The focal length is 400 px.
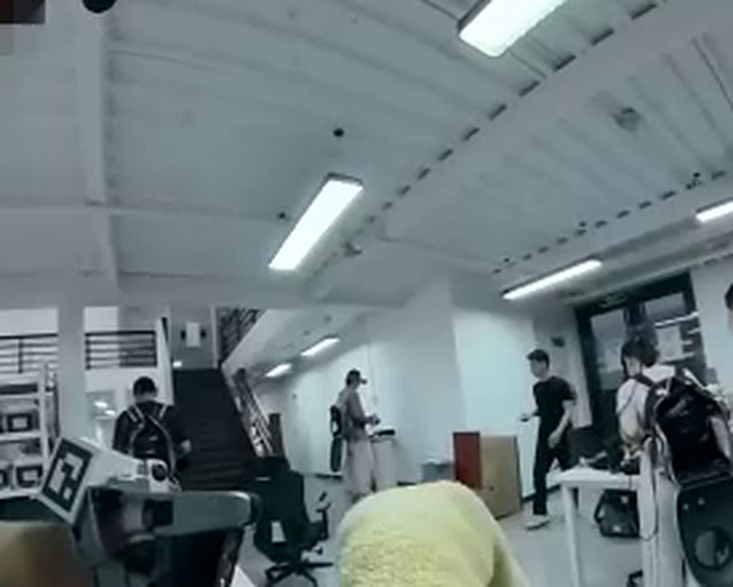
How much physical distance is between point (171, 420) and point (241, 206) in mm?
1620

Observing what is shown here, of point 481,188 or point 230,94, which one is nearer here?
point 230,94

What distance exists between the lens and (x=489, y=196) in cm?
312.5

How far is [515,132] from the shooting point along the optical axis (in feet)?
7.177

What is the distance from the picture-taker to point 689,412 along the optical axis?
46.85 inches

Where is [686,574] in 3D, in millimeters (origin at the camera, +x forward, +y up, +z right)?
(1043, -1099, 1288)

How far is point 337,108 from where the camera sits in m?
2.217

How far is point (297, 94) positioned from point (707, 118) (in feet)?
8.166

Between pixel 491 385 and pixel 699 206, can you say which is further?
pixel 491 385

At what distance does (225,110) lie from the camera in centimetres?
213.6

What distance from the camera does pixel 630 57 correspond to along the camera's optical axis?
5.207 feet

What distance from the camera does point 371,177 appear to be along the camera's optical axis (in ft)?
9.361

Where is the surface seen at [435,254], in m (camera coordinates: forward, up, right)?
(4.042, 0.396, 0.675)

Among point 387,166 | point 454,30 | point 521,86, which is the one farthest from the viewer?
point 387,166

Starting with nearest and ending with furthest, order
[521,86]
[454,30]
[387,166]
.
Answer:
[454,30] < [521,86] < [387,166]

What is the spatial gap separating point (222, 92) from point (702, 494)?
108.99 inches

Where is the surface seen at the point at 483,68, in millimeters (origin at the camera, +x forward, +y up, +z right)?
(1951, 1161, 540)

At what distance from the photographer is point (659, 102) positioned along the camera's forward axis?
2.028 meters

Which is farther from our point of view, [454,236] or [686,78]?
[454,236]

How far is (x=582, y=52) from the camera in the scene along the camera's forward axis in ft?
5.858

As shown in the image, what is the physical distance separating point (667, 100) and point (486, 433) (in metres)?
3.387

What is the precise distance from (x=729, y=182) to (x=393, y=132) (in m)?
2.753

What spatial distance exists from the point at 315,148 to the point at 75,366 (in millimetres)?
2862
